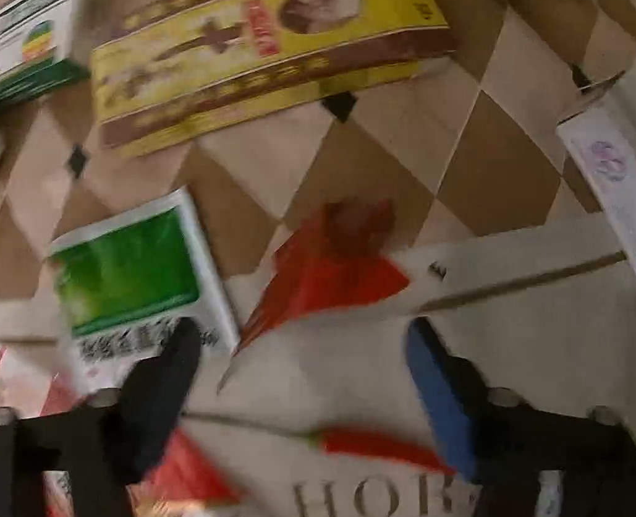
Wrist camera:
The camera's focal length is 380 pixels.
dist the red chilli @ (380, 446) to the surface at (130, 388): 4.2 inches
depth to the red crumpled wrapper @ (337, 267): 5.4 inches
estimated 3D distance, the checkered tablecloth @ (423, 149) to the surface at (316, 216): 1.9 inches
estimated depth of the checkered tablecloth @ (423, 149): 5.4 inches
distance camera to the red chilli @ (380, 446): 5.6 inches
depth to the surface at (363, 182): 5.5 inches
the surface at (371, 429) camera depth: 5.7 inches
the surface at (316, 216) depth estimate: 5.5 inches
